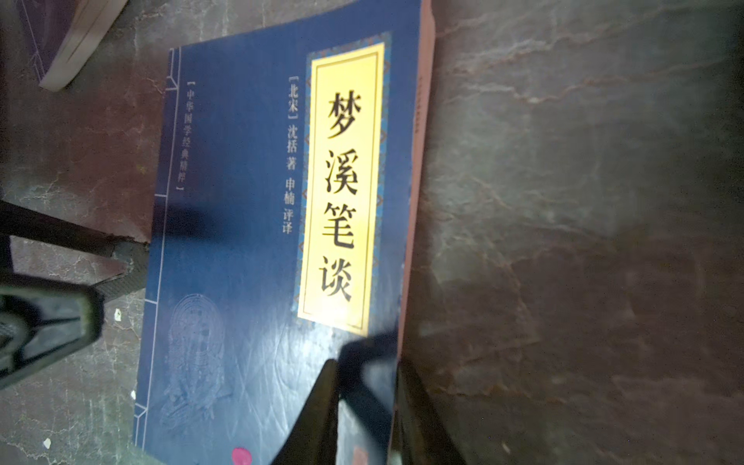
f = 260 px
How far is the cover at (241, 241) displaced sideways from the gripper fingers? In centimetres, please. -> Around 5.5 centimetres to the left.
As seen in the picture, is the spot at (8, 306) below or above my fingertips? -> In the picture, the spot at (8, 306) is above the fingertips.
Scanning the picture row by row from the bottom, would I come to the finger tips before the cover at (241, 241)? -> Yes.
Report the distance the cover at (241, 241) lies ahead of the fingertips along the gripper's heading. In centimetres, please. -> 3.4 centimetres ahead.
